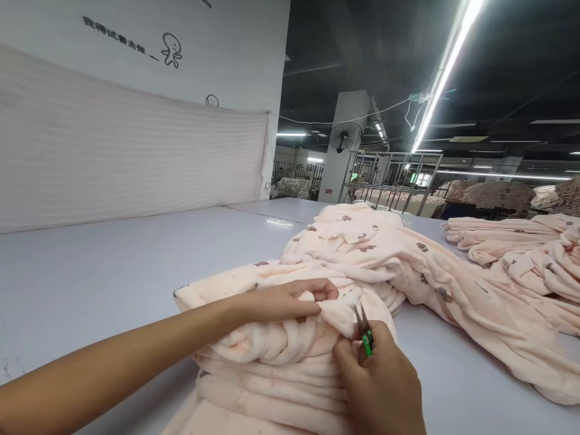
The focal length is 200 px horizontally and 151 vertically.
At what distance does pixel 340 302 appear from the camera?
24.2cm

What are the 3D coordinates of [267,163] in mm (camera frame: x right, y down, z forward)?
(-236, -763, 2084)

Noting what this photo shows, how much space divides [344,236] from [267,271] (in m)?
0.212

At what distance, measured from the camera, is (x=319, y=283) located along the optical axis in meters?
0.264

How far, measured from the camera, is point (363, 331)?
209mm

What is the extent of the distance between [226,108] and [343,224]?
1.461 metres

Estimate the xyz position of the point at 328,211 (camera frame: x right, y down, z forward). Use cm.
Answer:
(12.1, -2.8, 63.2)

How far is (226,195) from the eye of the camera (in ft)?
5.485

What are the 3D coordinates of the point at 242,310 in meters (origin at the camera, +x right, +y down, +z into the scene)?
(-0.053, 0.137, 0.222)

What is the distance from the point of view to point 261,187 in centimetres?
218.9

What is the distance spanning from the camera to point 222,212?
163.8 centimetres

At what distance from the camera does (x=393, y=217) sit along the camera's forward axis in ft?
1.978

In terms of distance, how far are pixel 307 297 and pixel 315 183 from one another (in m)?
5.278

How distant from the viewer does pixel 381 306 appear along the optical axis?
333 mm

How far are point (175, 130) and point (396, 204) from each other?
10.579ft

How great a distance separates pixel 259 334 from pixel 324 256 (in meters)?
0.218

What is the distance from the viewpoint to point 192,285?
0.303 meters
